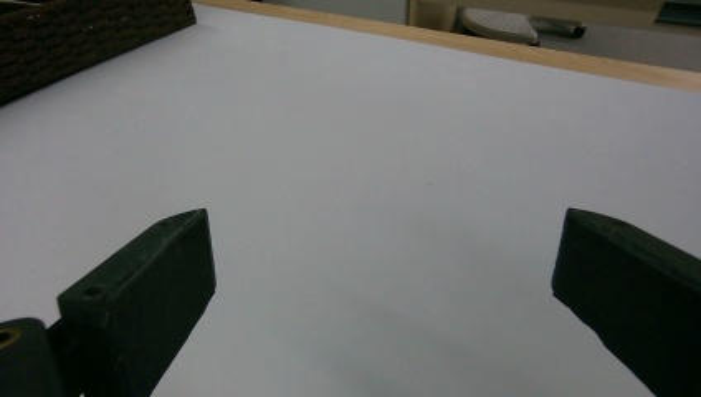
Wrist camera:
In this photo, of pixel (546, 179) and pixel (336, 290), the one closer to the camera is pixel (336, 290).
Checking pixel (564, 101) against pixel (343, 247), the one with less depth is pixel (343, 247).
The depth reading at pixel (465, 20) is 1.747 m.
